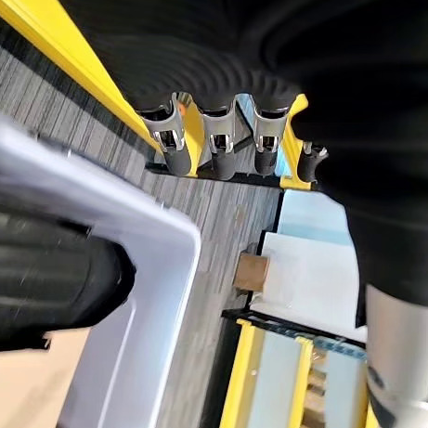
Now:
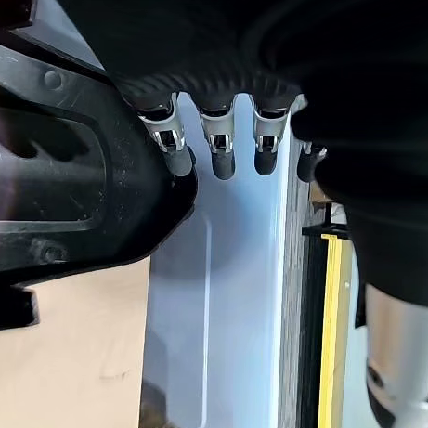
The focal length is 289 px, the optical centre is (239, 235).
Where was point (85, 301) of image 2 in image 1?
[39, 369]
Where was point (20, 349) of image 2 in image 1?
out of view
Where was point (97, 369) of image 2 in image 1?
[30, 415]
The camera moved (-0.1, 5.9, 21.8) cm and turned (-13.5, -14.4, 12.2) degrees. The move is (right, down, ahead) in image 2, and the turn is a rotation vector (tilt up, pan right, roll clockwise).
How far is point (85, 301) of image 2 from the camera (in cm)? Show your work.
Same point in image 1: (39, 369)
Lens distortion: small
Without the rotation = (39, 369) rotated by (13.5, 14.4, -12.2) degrees = (162, 308)
Shift in x = 162 - 85 = 77 px
Pixels from centre = 162 - 239 = -77 px
Depth = (focal length × move right - pixels from centre × move ahead) / shift = (289 × (-0.1) - (-77) × 21.8) / 77 = (-28.9 - (-1678.6)) / 77 = 1649.7 / 77 = 21.4 cm
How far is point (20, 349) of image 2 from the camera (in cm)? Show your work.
Same point in image 1: out of view, so can't triangulate
Estimated depth ≈ 17.8 cm
